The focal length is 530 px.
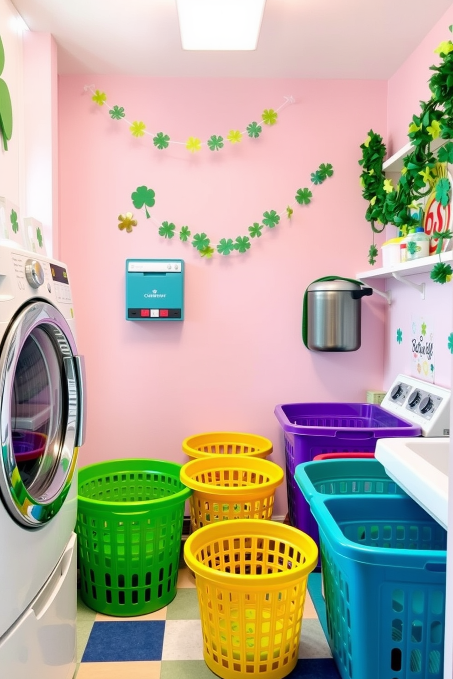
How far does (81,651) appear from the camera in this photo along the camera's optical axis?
6.12ft

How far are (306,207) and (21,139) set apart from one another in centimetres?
139

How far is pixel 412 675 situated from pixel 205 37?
229cm

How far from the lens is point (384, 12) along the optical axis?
2.13 m

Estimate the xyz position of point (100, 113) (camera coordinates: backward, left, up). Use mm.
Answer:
(-2668, 632, 1133)

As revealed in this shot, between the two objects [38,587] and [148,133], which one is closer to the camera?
[38,587]

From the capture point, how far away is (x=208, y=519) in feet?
7.55

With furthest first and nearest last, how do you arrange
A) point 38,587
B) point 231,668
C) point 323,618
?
point 323,618 → point 231,668 → point 38,587

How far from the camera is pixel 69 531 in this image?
1682 mm

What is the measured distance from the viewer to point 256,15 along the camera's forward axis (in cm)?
199

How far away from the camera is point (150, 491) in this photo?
2543mm

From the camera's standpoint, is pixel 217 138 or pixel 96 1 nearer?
pixel 96 1

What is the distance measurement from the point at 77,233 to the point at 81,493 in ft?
4.15

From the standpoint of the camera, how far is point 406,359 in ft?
8.39

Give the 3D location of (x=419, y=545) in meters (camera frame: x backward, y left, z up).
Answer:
(-1.71, -0.62, -0.66)

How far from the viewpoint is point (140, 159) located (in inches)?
106

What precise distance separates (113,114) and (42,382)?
1659 mm

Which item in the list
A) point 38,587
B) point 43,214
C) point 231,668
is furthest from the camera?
point 43,214

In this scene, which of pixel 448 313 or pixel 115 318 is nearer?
pixel 448 313

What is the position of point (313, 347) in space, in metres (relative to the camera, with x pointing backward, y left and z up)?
(-2.63, -0.43, -0.04)

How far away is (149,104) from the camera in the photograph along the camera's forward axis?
2688 millimetres

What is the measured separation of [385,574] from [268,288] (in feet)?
5.40

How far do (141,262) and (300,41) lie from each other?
1229 mm
